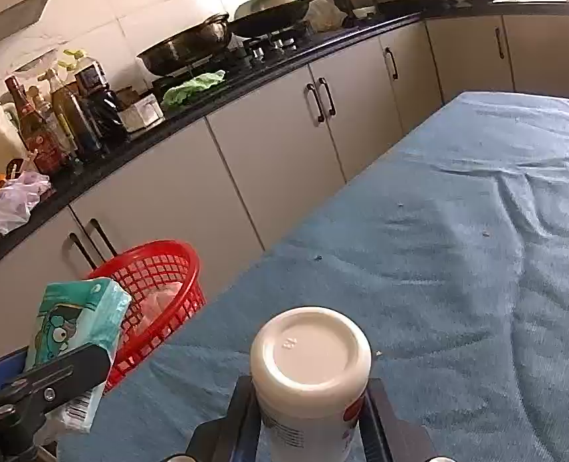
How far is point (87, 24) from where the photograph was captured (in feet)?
3.873

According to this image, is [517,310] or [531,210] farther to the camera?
[531,210]

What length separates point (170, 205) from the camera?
0.961m

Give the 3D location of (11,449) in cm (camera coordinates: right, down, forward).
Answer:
(-8.9, 6.5, 9.5)

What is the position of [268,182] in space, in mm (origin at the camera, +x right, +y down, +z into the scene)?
(-45, -138, 1152)

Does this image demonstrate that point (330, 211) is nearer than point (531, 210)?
No

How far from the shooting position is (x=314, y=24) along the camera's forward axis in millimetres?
1602

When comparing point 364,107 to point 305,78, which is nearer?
point 305,78

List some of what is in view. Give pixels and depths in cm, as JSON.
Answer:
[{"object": "white bottle", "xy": [310, 389], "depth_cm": 8.9}]

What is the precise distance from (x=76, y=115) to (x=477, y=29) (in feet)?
4.818

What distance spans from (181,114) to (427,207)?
72.4 cm

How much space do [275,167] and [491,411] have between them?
1.029 metres

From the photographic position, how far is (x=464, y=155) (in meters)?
0.416

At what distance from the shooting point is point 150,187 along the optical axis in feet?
3.010

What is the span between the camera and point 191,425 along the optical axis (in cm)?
23.3

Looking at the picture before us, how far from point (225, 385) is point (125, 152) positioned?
28.89 inches

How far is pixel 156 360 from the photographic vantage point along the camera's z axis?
0.296 metres

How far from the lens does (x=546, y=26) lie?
1160 mm
